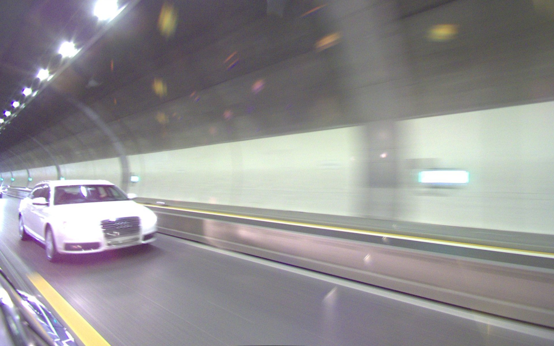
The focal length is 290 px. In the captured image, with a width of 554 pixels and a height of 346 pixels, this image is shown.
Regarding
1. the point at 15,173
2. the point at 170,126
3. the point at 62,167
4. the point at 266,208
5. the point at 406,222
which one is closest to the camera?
the point at 406,222

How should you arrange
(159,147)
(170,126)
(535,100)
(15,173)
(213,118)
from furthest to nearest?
1. (15,173)
2. (159,147)
3. (170,126)
4. (213,118)
5. (535,100)

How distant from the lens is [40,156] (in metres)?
38.5

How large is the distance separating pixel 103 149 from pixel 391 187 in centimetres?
2324

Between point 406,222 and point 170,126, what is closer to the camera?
point 406,222

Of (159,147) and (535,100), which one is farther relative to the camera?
(159,147)

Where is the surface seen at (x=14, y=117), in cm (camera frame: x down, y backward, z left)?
(-506, -2746, 2461)

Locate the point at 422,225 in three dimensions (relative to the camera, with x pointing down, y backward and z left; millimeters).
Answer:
(1402, -7810, -4066)

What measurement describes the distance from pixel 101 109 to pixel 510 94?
21.0m

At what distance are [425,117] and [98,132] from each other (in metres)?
23.0

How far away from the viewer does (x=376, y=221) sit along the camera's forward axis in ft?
27.8

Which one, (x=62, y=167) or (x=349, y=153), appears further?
(x=62, y=167)

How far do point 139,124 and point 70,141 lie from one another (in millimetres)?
13919

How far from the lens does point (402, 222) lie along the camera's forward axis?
827cm

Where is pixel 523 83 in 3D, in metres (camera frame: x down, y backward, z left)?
(-1.99, -6.68, -5.81)

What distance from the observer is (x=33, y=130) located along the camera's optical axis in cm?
3016

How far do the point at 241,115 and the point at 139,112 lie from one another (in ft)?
26.2

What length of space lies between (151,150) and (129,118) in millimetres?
2272

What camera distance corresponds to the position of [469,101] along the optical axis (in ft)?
24.3

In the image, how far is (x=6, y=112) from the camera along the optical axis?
26.6 meters

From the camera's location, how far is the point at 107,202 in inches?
290

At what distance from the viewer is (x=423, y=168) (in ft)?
27.5

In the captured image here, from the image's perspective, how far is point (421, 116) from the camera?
324 inches
